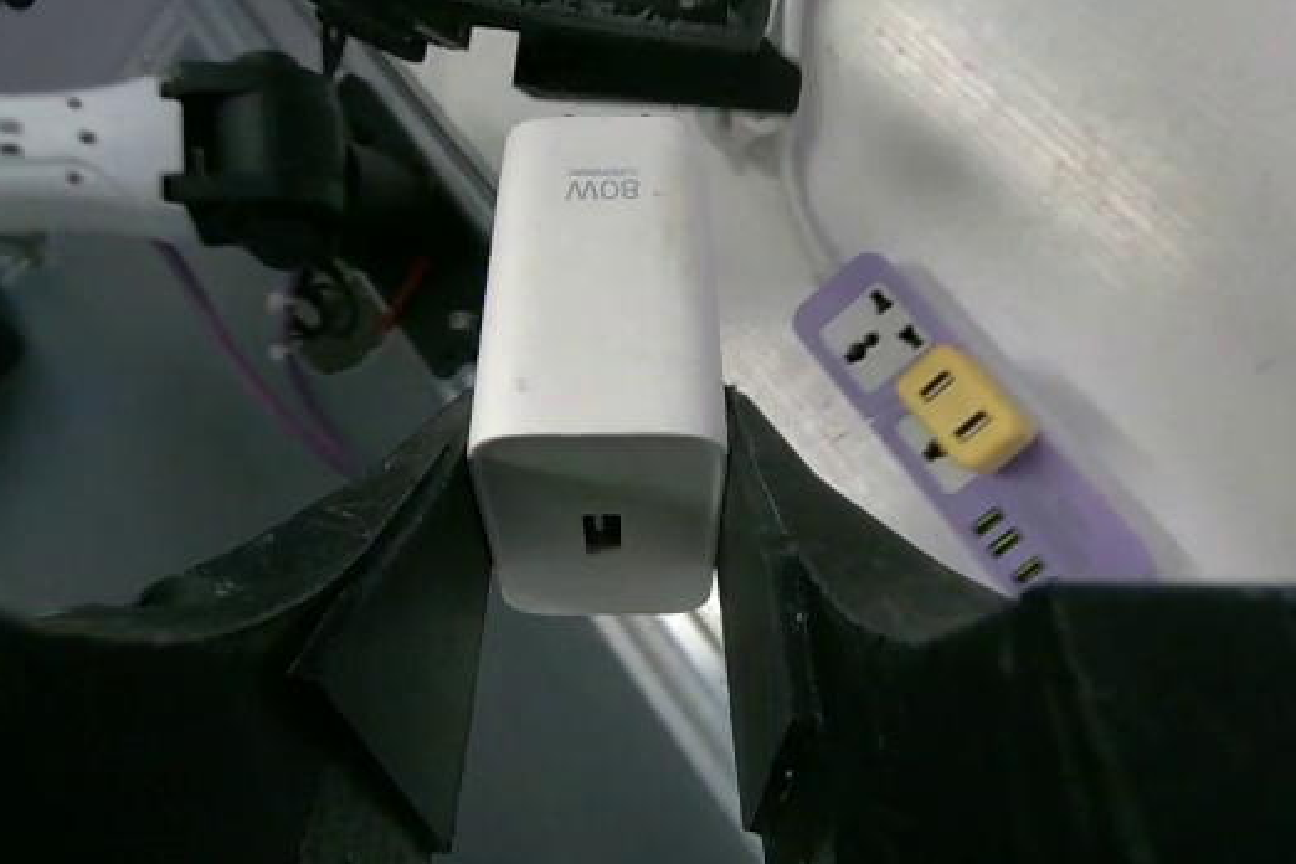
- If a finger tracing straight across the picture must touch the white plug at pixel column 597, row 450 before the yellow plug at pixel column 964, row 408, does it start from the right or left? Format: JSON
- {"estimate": "left"}
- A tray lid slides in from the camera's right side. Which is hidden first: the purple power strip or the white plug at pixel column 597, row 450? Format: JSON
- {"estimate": "the purple power strip"}
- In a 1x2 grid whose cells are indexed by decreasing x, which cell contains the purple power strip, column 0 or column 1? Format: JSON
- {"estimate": "column 0"}
